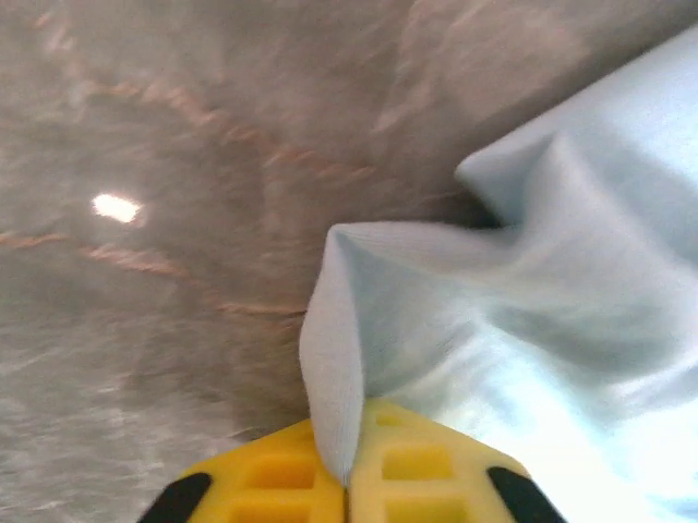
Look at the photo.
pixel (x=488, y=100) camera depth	6 cm
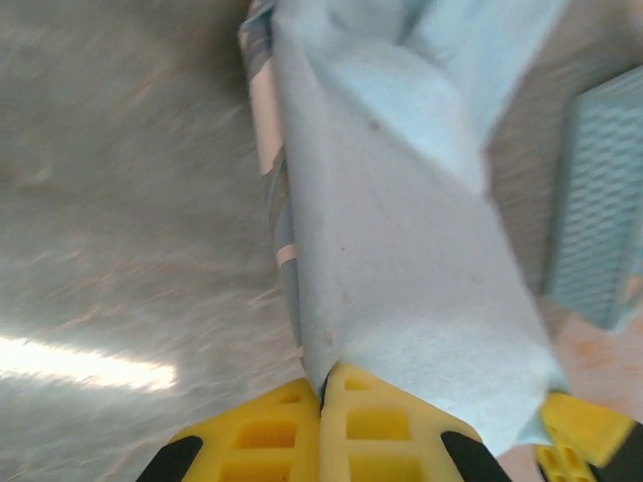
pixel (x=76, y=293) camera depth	18 cm
